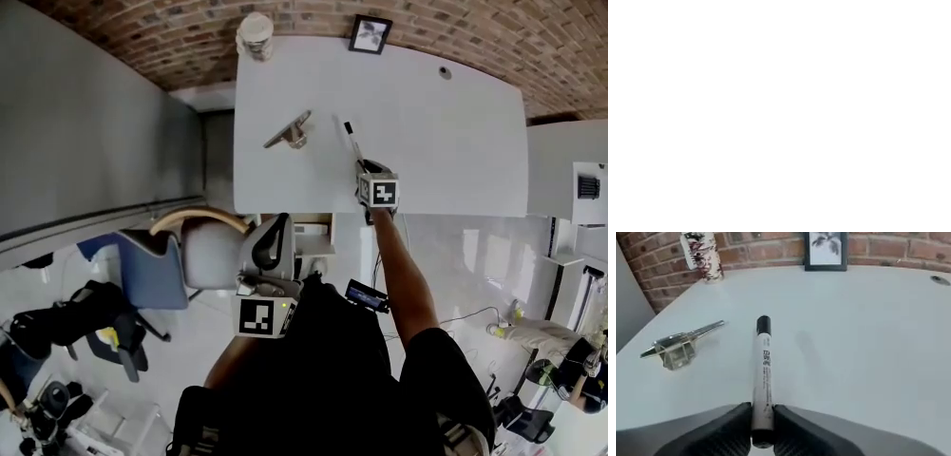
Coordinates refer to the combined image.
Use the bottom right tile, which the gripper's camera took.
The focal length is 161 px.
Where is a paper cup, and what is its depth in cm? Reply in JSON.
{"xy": [700, 248], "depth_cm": 39.2}
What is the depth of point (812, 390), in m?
0.167
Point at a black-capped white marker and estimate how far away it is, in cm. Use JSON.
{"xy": [761, 370], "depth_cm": 12.7}
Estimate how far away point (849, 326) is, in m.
0.231
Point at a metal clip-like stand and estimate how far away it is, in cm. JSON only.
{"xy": [682, 344], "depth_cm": 23.4}
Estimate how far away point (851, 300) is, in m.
0.280
